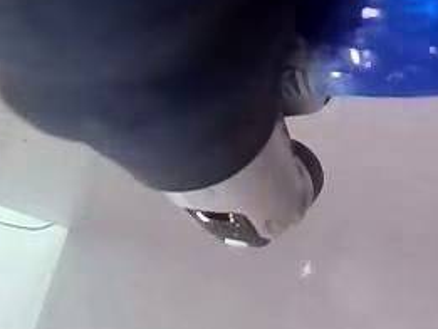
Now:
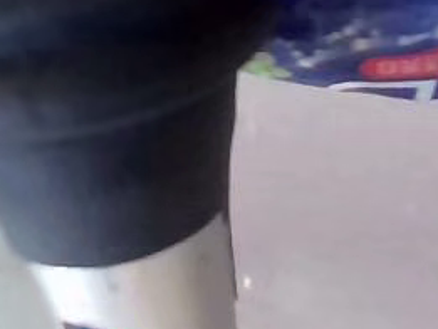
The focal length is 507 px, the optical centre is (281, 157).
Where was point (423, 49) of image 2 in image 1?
moved
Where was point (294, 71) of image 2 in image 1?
moved
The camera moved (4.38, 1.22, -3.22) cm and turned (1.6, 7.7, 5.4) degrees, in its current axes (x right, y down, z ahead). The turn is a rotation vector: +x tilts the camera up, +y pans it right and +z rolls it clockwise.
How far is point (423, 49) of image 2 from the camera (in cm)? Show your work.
In image 1: it moved, so can't triangulate
Estimated depth ≈ 7.1 cm
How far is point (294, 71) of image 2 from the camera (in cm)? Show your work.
In image 1: it moved, so can't triangulate
Estimated depth ≈ 7.6 cm
